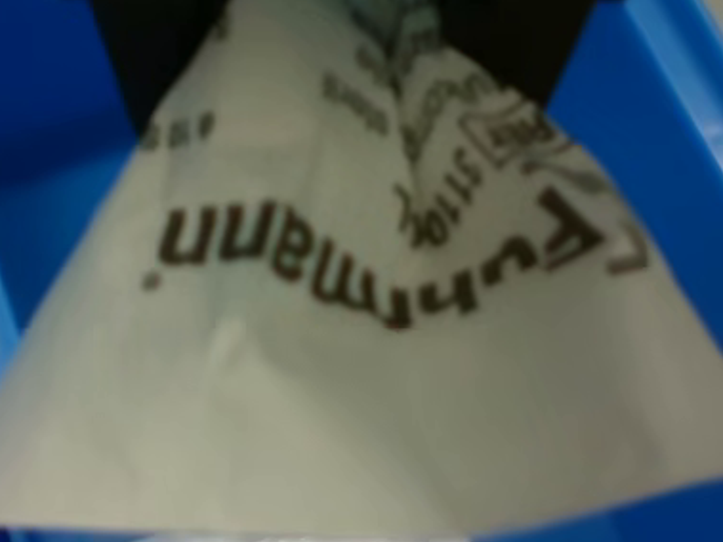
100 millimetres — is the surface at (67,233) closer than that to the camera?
no
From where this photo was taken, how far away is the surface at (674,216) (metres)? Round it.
0.25 metres.
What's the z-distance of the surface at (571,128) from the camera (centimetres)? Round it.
About 27 centimetres from the camera.
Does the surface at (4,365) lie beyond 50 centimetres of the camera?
no
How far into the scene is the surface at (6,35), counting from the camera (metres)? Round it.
Estimated at 0.29 metres.
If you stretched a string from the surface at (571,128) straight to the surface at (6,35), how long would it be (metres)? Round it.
Roughly 0.14 metres.
